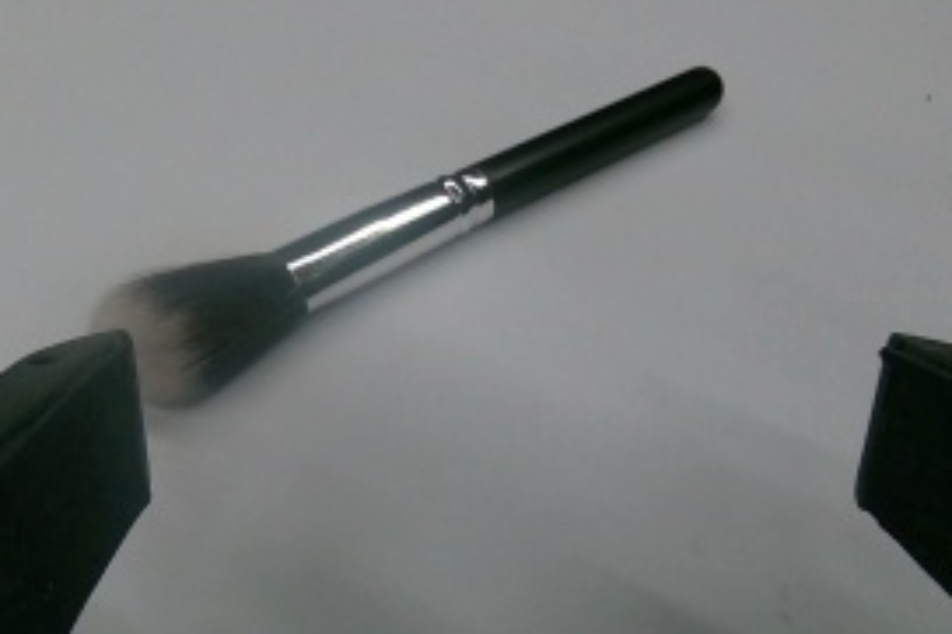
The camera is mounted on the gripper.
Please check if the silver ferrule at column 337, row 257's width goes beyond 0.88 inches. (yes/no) no
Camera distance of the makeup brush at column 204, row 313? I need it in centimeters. approx. 12.7 centimeters
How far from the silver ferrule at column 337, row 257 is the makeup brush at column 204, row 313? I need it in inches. approx. 1.0 inches
